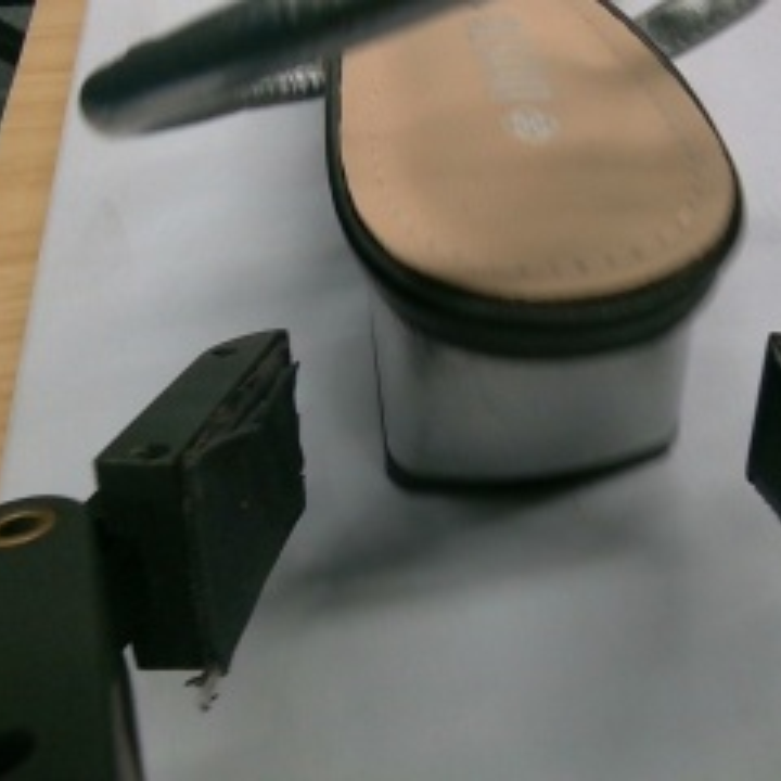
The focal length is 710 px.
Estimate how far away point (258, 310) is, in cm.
14.2
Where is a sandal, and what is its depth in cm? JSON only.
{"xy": [541, 235], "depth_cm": 9.0}
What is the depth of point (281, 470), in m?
0.090
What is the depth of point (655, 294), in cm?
8.7
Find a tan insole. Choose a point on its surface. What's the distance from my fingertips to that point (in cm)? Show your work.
Where the fingertips would meet: at (513, 360), depth: about 10.8 cm
Tan insole: at (535, 167), depth: about 9.6 cm
Forward = object depth - fingertip depth = 9.6 - 10.8 = -1.2 cm
Right of the fingertips: about 0.3 cm
Down from the fingertips: about -2.6 cm
Distance = sqrt(forward^2 + right^2 + down^2) = sqrt((-1.2)^2 + 0.3^2 + (-2.6)^2) = 2.9 cm
